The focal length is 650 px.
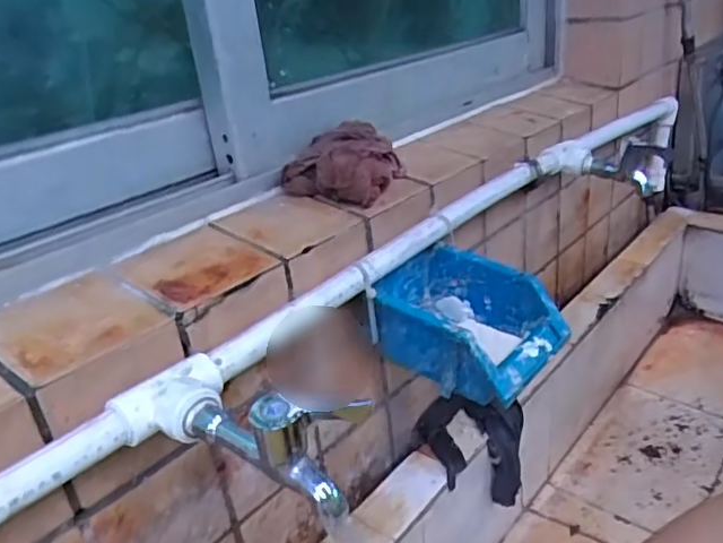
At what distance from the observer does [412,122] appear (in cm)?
80.3

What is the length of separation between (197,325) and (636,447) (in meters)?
0.74

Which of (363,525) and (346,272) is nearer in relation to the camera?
(346,272)

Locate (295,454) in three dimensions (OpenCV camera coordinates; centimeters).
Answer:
(-3.7, 10.4, 37.0)

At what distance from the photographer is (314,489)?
377 mm

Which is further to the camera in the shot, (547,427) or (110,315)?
(547,427)

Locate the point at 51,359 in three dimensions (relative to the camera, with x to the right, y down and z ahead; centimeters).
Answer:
(-19.8, 5.7, 43.4)

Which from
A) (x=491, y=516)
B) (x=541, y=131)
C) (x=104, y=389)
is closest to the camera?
(x=104, y=389)

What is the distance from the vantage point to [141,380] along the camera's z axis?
46.2cm

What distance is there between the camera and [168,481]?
50.2 centimetres

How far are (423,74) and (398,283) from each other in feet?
1.01

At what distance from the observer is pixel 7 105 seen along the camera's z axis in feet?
1.75

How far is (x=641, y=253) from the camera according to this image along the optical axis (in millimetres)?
1088

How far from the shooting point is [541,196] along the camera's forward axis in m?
0.88

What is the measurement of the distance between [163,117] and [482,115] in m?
0.46

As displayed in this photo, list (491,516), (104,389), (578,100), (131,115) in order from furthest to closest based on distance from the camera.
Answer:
(578,100) > (491,516) > (131,115) > (104,389)

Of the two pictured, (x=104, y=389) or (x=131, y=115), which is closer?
(x=104, y=389)

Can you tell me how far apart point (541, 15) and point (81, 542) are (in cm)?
102.1

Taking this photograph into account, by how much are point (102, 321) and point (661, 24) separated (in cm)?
104.0

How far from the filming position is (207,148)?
0.64m

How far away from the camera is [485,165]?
0.76 metres

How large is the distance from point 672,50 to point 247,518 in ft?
3.58

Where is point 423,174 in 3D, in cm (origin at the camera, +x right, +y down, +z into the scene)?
(6.9, -10.6, 71.0)
